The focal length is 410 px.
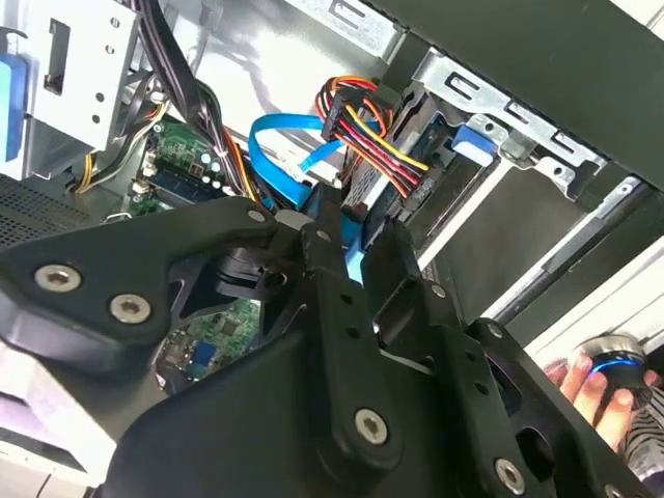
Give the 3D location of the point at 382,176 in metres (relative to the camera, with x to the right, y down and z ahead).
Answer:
(0.024, -0.032, 0.190)

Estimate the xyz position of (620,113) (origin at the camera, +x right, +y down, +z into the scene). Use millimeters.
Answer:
(101, -46, 141)

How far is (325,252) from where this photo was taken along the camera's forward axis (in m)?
0.112

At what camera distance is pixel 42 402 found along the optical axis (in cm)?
6.6

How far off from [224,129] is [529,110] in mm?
188

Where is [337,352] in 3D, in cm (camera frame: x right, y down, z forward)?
(0.1, 2.0, 7.6)

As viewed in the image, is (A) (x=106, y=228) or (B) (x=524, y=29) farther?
(B) (x=524, y=29)

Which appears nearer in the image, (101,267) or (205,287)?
(101,267)

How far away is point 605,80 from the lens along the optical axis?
135mm

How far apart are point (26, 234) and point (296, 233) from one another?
0.277m

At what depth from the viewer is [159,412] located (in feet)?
0.198

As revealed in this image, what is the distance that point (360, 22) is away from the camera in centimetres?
13.7

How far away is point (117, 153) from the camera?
34.3 cm

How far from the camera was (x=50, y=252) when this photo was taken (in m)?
0.071

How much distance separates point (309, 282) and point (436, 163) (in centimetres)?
10.3

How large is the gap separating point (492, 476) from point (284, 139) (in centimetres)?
30.3

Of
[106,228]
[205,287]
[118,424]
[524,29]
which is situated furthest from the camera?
[524,29]

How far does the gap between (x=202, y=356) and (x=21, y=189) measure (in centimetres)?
23.7

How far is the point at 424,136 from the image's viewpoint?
0.586ft

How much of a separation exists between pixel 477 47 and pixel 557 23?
0.024m

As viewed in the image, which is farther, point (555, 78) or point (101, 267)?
point (555, 78)

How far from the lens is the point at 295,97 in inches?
12.58

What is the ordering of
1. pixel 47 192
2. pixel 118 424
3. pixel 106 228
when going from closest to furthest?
pixel 118 424, pixel 106 228, pixel 47 192
